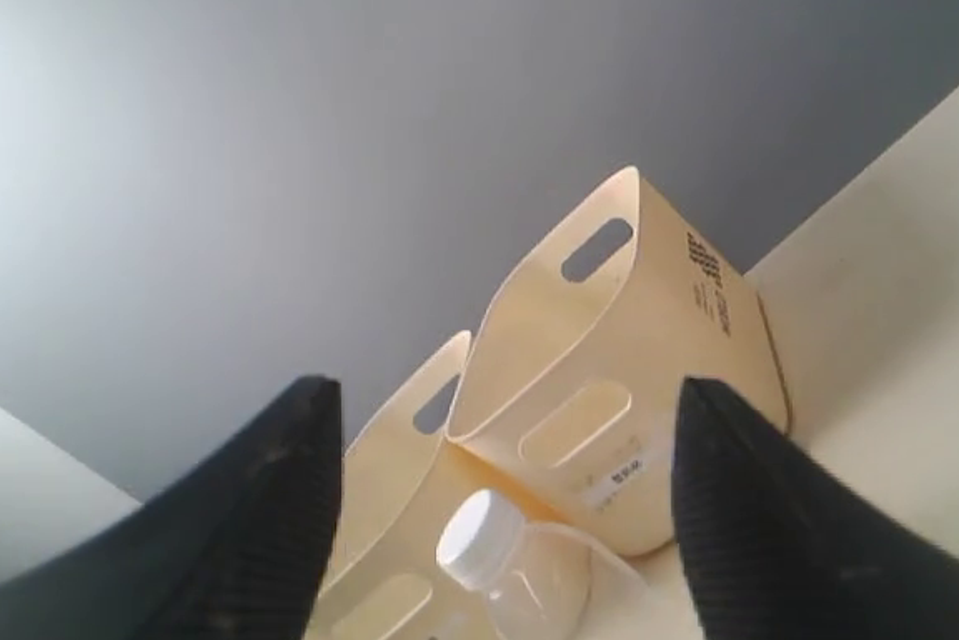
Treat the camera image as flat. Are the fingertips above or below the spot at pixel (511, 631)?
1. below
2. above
2. above

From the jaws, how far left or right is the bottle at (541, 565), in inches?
right 0.6 in

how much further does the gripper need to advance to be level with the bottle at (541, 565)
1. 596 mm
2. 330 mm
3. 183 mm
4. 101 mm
3. 183 mm

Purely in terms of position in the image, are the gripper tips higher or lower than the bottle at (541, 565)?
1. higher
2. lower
1. higher

